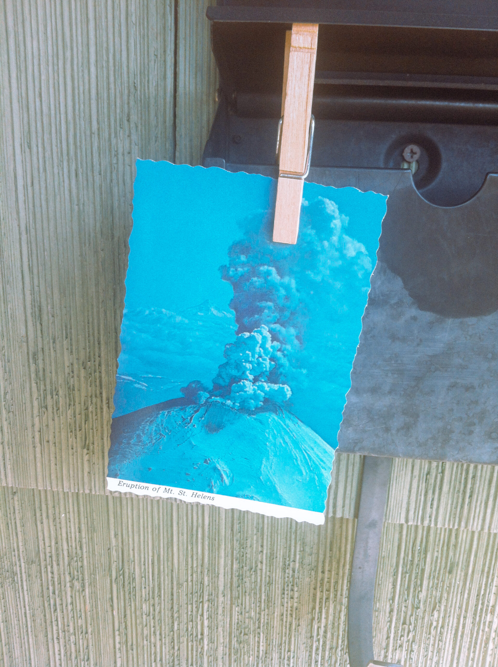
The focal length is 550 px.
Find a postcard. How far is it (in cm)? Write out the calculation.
Pixel: (238, 339)
Edges: (217, 504), (259, 176)
Size in pixels = sqrt((259 - 217)^2 + (504 - 176)^2) = 331 px
Physical size ≈ 13.2 cm
Depth = focal length * physical size / size in pixels = 550 * 13.2 / 331 = 21.9 cm
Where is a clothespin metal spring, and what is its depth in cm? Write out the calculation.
Pixel: (307, 153)
Edges: (294, 177), (311, 114)
Size in pixels = sqrt((311 - 294)^2 + (177 - 114)^2) = 65 px
Physical size ≈ 2.5 cm
Depth = focal length * physical size / size in pixels = 550 * 2.5 / 65 = 21.2 cm
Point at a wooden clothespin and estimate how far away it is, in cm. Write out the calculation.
Pixel: (295, 127)
Edges: (285, 241), (303, 23)
Size in pixels = sqrt((303 - 285)^2 + (241 - 23)^2) = 219 px
Physical size ≈ 8.2 cm
Depth = focal length * physical size / size in pixels = 550 * 8.2 / 219 = 20.6 cm
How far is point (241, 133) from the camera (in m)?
0.246
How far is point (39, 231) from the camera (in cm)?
27.5
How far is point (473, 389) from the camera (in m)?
0.228
